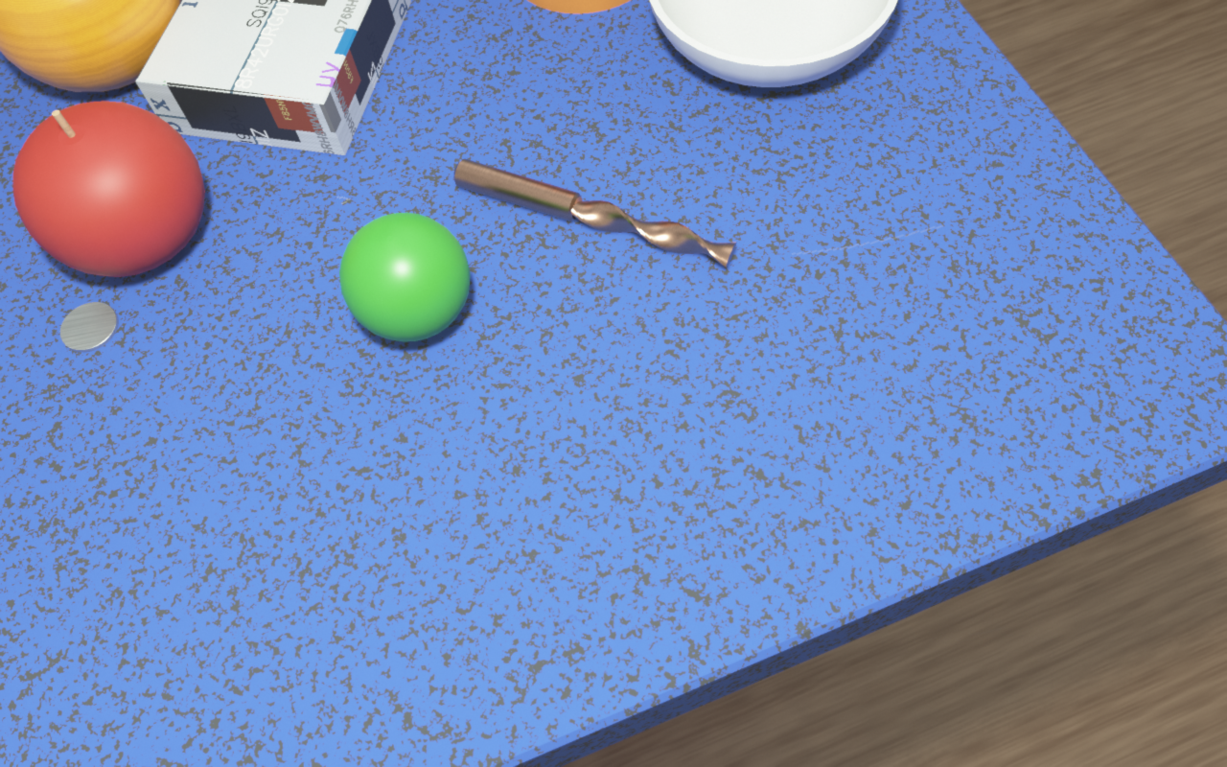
What's the distance to the coin at <89, 327> from the camera position? Measure in inches. Digits only. 15.1
What's the camera's distance to the ball at <405, 276>? Measure in inches. Digits only. 13.4
Give me the range from the camera to the surface at <118, 260>. Measure in inches. Digits only. 14.4
How do the surface at <11, 72> and the surface at <646, 296> compare, which is closer to the camera? surface at <646, 296>
How far apart, point to point, are the coin at <89, 327> and the ball at <405, 276>? Measure in inches. Digits only. 5.1
Using depth, how far is the surface at <646, 296> from the surface at <451, 298>? Measure in inches. Digits only. 2.7
